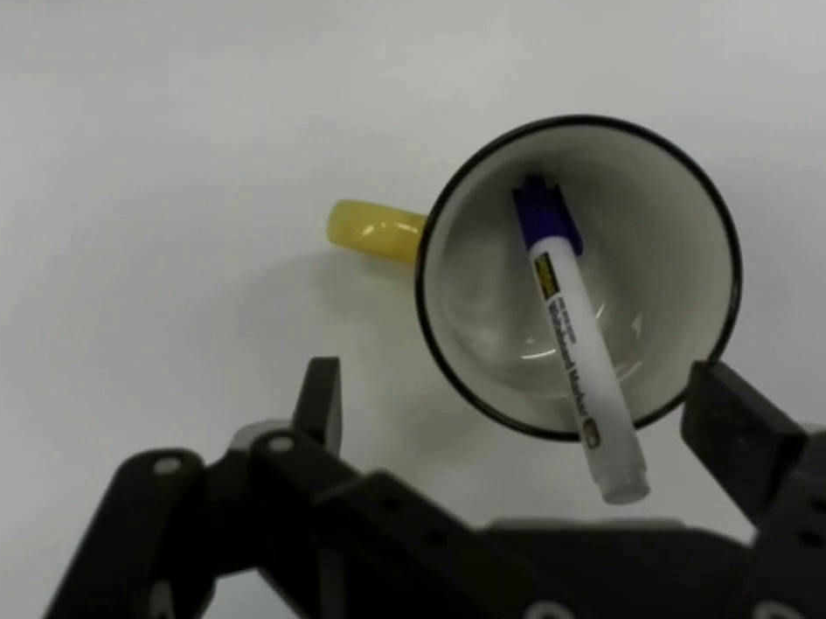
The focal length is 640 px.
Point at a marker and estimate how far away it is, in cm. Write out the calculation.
Position in the image: (575, 330)
Opposite edges: (558, 346), (601, 333)
Span in pixels = sqrt((601 - 558)^2 + (346 - 333)^2) = 45 px
Physical span: about 1.4 cm
Distance from the camera = focal length * physical span / span in pixels = 640 * 1.4 / 45 = 19.9 cm
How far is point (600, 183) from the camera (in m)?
0.23
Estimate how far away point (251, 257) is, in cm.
27.0
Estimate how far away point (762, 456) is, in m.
0.13
